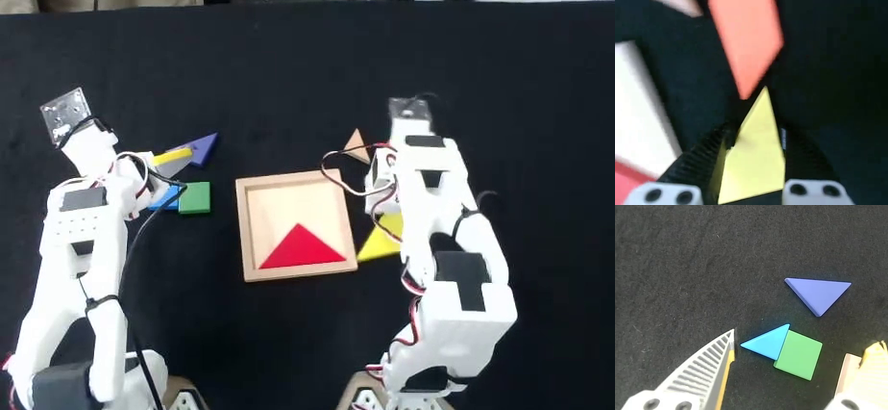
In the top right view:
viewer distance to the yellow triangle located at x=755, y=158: 12 centimeters
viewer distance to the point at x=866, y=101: 11 centimeters
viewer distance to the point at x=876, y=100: 11 centimeters
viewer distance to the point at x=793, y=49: 10 centimeters
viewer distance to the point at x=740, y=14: 9 centimeters
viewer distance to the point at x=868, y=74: 10 centimeters
